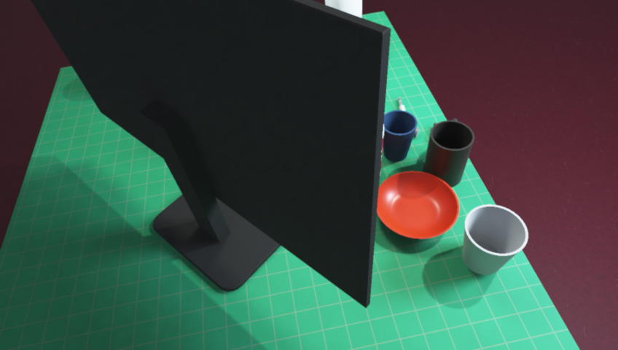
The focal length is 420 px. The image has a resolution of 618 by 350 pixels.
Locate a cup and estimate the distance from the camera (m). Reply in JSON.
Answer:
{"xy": [395, 141], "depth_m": 0.753}

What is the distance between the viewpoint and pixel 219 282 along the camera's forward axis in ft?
2.182

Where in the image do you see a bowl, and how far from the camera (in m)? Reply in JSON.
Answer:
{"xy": [417, 205], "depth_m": 0.734}

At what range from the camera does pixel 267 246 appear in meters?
0.699

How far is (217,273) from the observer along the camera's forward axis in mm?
675

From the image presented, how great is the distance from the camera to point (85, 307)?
0.668 m

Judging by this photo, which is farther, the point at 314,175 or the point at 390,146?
the point at 390,146

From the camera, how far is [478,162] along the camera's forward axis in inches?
67.37

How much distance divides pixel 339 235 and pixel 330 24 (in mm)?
237

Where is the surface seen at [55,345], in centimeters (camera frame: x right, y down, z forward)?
(-38.2, 25.8, 63.2)

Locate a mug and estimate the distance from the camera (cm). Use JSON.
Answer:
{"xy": [446, 158], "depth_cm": 69.7}

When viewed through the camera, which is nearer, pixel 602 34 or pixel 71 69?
pixel 71 69

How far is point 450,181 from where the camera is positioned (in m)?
0.740

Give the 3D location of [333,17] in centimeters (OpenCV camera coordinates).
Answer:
(1.4, -9.0, 23.9)

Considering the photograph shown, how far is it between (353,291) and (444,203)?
293 mm

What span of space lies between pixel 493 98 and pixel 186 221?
1671 mm

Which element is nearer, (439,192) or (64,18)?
(64,18)

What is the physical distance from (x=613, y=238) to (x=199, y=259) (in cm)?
145.3

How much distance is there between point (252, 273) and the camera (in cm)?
67.4

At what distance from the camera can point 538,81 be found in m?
1.992
